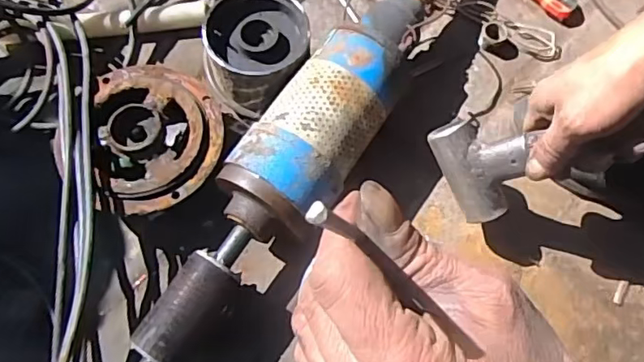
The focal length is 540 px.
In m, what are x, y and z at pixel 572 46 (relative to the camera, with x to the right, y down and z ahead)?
(0.287, -0.154, 0.622)

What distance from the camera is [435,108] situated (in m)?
0.585

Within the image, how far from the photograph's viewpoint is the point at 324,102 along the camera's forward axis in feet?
1.547

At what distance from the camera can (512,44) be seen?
24.20 inches

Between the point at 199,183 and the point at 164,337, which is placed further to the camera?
the point at 199,183

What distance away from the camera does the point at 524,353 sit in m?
0.188

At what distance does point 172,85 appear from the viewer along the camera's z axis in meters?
0.523

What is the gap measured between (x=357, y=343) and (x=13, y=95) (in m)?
0.547

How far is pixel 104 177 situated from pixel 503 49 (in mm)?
447

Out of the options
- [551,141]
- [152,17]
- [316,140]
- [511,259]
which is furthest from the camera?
[152,17]

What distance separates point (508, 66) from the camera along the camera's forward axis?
2.012 ft

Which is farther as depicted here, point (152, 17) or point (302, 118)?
point (152, 17)

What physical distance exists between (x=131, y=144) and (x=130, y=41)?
0.167m

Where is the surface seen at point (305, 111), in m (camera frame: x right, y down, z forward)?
(-0.014, -0.060, 0.469)

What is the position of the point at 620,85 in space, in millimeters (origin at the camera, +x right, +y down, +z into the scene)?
(197, -63, 356)

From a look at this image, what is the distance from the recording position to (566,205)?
0.551 meters

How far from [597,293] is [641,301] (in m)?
0.044

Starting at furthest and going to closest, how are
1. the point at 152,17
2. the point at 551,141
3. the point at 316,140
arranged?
the point at 152,17 → the point at 316,140 → the point at 551,141

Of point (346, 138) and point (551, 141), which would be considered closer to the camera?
point (551, 141)

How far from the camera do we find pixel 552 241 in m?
0.549

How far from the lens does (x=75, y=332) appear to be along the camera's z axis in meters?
0.418

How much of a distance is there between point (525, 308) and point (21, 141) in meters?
0.539

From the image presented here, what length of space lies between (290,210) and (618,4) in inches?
18.99
